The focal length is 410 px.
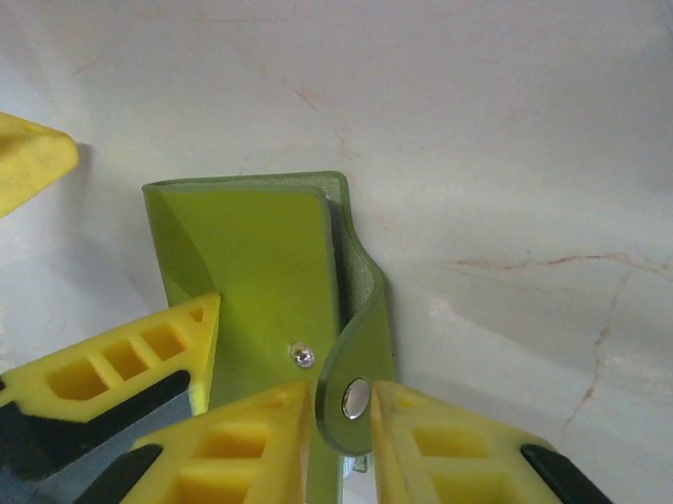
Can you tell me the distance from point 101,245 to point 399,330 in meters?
0.150

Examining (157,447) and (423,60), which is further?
(423,60)

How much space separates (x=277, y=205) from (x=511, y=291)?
0.209 feet

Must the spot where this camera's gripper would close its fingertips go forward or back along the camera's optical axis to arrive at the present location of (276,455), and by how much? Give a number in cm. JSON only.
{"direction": "back", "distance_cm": 3.2}

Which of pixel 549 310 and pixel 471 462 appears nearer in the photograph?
pixel 471 462

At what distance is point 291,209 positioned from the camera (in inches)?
4.27

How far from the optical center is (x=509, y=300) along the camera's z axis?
0.103 m

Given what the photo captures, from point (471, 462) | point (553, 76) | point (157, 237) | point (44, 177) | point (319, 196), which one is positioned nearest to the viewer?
point (471, 462)

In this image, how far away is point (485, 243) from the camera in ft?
0.333

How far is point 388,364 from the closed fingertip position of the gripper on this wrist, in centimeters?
2.4

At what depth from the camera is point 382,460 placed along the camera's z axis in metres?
0.075

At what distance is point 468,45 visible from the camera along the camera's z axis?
0.091 metres

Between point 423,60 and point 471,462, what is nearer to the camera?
point 471,462

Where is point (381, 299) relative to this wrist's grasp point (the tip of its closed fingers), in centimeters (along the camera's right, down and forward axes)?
(1.1, -2.1, 1.6)

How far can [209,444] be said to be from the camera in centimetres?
7.1

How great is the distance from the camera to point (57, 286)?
232mm

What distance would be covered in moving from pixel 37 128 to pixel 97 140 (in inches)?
0.81

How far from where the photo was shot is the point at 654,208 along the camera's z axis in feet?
0.269

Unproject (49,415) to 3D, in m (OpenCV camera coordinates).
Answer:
(-0.059, 0.034, 0.085)

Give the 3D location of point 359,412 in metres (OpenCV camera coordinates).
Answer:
(0.006, 0.040, 0.103)

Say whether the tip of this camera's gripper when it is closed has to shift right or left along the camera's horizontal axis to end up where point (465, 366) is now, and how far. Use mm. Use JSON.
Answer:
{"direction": "right", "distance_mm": 35}

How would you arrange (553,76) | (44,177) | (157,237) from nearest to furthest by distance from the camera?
(553,76) < (157,237) < (44,177)

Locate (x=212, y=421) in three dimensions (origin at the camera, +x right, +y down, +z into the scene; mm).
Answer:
(-21, 30, 72)

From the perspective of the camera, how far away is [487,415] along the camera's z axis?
0.115m

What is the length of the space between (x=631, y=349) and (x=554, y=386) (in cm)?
2.0

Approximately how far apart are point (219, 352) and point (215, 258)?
0.124 ft
